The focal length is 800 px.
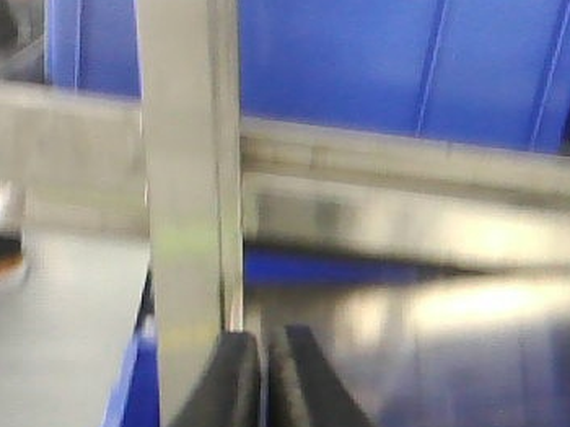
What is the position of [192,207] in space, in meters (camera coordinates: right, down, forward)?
(-0.060, -0.004, 0.528)

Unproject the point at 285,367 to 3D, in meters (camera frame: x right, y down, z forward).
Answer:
(0.000, 0.020, 0.106)

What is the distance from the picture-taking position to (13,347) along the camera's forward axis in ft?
6.127

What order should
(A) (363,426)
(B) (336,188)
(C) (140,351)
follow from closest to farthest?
(A) (363,426) < (B) (336,188) < (C) (140,351)

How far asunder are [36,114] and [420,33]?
11.92 inches

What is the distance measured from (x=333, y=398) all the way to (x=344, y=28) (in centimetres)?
56.5

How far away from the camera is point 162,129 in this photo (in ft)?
1.672

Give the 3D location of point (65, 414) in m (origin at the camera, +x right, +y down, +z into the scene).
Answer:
(-0.442, 0.405, 1.641)

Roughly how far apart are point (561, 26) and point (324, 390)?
0.609 metres

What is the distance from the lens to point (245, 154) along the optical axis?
0.582 metres

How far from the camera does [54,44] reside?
631mm

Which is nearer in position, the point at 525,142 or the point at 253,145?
the point at 253,145

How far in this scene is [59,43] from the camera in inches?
24.76

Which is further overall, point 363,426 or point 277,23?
point 277,23

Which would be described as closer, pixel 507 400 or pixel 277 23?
pixel 507 400

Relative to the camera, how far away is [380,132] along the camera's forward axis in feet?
2.192

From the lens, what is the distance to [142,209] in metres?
0.588

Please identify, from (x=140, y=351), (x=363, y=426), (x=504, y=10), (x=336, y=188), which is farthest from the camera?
(x=140, y=351)

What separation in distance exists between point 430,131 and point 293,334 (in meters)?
0.572

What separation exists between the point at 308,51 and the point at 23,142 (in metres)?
0.232

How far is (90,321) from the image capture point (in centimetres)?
198.5

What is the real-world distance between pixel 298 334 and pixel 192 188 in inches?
16.18

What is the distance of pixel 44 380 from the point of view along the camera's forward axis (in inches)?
68.94
